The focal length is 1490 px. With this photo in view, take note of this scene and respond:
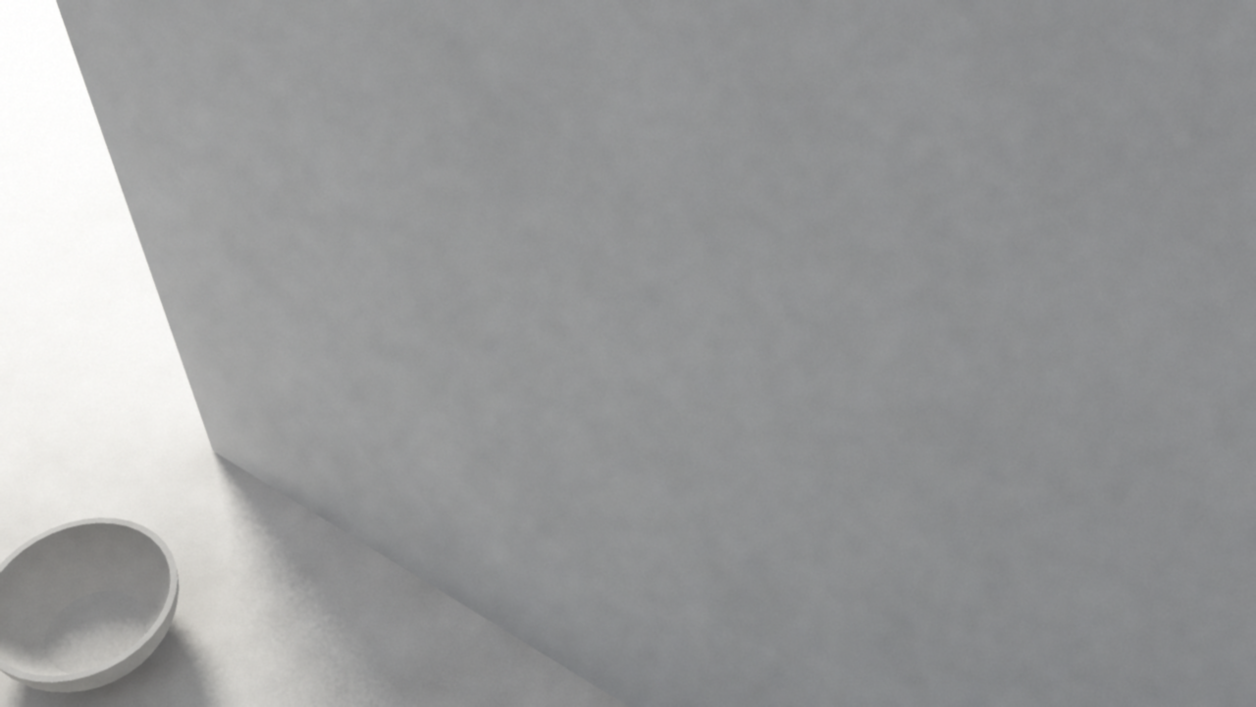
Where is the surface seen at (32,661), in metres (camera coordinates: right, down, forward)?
(-0.260, 0.134, 0.649)

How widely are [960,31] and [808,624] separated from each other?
0.247 m

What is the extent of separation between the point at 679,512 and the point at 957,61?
0.227 m

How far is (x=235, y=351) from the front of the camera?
2.136ft

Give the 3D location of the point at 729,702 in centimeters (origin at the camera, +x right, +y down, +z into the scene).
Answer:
(3.9, 13.6, 57.8)

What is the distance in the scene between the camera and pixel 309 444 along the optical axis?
2.184ft

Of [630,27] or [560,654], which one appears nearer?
[630,27]

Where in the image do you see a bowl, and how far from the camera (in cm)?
(84,604), 67.4 cm

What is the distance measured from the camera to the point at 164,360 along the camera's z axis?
2.576 ft

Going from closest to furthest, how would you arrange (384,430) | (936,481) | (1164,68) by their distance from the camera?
(1164,68) < (936,481) < (384,430)

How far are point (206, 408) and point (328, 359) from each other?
13.8cm

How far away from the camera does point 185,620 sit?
671 mm

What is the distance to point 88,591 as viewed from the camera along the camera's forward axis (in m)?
0.678

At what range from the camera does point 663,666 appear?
59.2 cm

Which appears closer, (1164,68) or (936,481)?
(1164,68)

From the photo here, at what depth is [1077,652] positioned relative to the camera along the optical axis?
431mm

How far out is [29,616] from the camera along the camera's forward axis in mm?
663

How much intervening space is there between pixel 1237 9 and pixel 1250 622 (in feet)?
0.564
